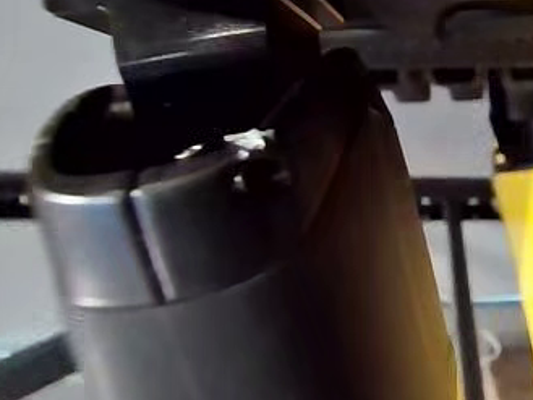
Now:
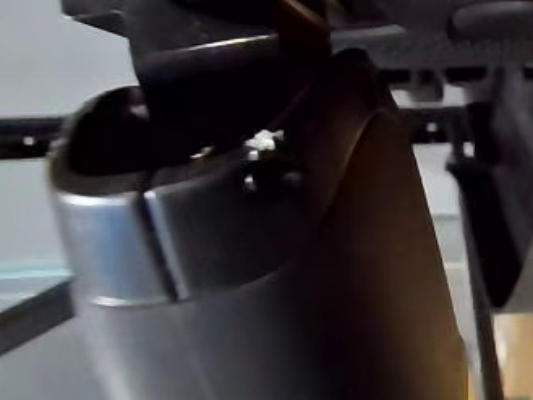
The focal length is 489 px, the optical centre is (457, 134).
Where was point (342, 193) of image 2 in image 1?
on the gripper
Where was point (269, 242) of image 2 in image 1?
on the gripper
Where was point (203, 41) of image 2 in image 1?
moved
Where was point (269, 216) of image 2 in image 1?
on the gripper
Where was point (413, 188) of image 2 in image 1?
on the gripper
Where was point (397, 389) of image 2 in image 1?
on the gripper
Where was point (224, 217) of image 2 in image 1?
on the gripper
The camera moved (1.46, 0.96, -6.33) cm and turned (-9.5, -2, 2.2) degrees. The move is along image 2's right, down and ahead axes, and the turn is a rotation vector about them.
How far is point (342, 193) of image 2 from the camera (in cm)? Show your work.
Same point in image 1: it moves with the camera, so can't triangulate
Depth ≈ 6.0 cm
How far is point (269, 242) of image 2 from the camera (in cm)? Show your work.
Same point in image 1: it moves with the camera, so can't triangulate
Depth ≈ 5.1 cm
